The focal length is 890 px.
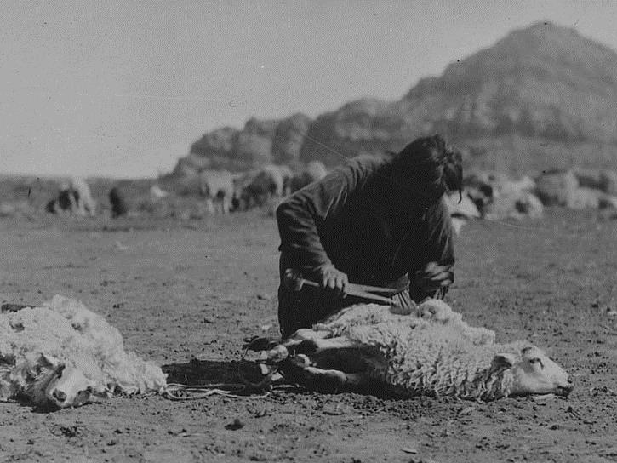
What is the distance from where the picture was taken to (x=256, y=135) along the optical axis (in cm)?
6384

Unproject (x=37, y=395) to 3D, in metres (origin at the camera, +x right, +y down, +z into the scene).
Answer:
(-1.51, 0.91, 4.85)

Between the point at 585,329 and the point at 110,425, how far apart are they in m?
4.87

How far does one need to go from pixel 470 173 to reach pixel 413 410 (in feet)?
106

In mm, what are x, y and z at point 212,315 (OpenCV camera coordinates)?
(-915, 798, 8424)

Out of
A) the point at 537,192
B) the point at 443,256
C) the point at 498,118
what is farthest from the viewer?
the point at 537,192

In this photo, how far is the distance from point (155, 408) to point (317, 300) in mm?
1317

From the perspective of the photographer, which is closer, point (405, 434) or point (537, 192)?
point (405, 434)

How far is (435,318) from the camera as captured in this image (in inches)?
219

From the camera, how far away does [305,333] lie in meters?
5.47

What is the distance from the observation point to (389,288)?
5957mm

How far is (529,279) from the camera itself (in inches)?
446

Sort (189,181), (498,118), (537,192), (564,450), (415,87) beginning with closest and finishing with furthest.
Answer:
(564,450)
(415,87)
(498,118)
(537,192)
(189,181)

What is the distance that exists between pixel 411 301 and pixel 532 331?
2.29m

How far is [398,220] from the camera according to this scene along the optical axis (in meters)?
5.86

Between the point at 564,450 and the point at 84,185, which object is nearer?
the point at 564,450

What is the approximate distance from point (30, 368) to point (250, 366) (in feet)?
5.59

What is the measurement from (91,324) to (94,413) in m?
0.72

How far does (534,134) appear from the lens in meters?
41.0

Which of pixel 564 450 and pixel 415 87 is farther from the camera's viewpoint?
pixel 415 87

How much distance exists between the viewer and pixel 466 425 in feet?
16.0

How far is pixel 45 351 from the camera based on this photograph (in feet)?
16.3

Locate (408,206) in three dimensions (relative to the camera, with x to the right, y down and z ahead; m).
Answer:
(0.64, -0.16, 5.78)
